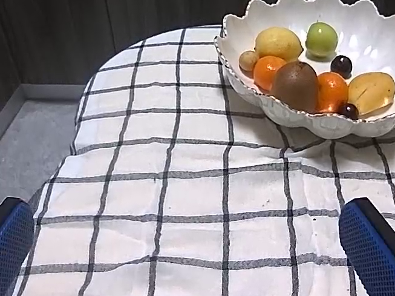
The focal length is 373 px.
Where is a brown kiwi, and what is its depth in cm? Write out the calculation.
Pixel: (295, 84)
Endpoints: (290, 108), (303, 62)
Size in pixels = sqrt((303 - 290)**2 + (108 - 62)**2) = 48 px
True size ~ 4.9 cm
Depth = focal length * true size / size in pixels = 373 * 4.9 / 48 = 38.1 cm
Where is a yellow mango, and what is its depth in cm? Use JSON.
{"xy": [373, 93], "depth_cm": 39.2}
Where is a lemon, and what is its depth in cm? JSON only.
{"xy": [277, 42], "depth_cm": 45.9}
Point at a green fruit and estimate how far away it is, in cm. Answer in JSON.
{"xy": [322, 39], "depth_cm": 48.1}
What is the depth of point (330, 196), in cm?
33.3
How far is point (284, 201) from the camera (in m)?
0.336
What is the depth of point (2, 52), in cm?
112.0
